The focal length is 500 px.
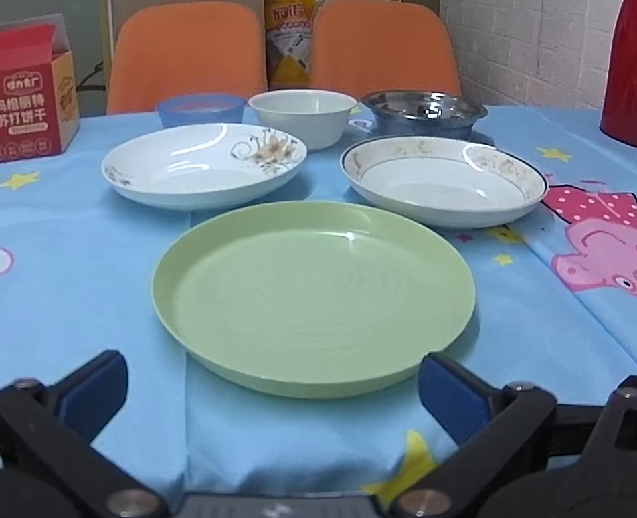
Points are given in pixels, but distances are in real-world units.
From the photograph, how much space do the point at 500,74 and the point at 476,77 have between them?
13.7cm

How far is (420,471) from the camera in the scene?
191 millimetres

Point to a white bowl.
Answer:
(303, 114)

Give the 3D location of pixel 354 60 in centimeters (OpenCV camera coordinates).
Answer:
(8.7, -45.1, 107.9)

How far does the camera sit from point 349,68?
1.081 m

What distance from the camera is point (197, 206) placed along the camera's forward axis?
0.354 meters

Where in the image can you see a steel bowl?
(423, 111)

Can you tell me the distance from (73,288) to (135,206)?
0.119 m

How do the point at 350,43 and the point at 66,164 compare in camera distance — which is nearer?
the point at 66,164

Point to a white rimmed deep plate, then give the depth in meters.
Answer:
(443, 181), 0.435 meters

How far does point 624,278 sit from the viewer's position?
0.309 m

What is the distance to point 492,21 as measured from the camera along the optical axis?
3.791 feet

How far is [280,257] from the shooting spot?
0.321m

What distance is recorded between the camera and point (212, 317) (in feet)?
0.871

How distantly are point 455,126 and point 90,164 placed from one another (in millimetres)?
380

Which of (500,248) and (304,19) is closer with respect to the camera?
(500,248)

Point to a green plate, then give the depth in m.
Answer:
[314,295], 0.287 m

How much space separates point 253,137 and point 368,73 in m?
0.707

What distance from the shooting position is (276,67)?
136.5 cm

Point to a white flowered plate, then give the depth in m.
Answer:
(204, 166), 0.463 m

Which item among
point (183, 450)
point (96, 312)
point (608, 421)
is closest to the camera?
point (608, 421)

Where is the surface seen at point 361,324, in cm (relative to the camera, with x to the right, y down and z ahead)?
(2.3, 3.5, 26.3)

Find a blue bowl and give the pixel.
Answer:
[201, 110]
